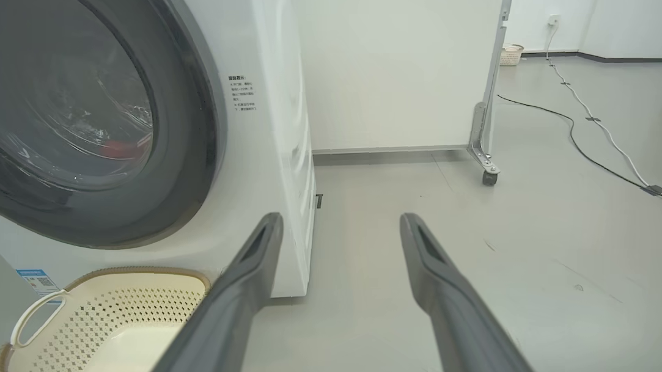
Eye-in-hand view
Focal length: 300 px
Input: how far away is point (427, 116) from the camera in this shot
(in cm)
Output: 101.0 centimeters
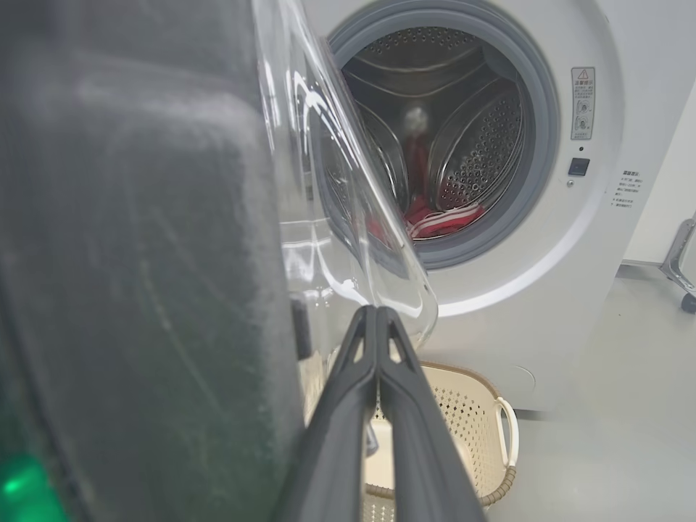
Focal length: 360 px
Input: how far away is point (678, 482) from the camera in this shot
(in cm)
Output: 49.4 centimeters
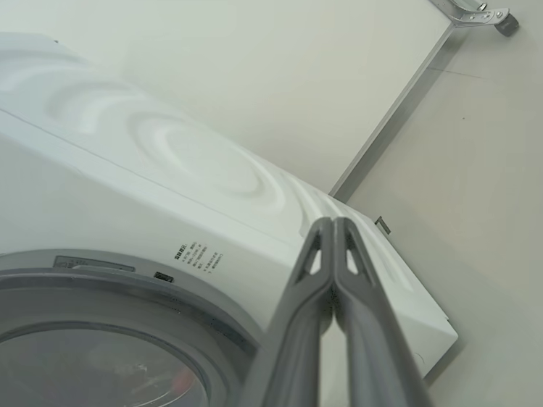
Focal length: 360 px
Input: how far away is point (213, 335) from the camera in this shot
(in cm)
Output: 40.2 centimeters
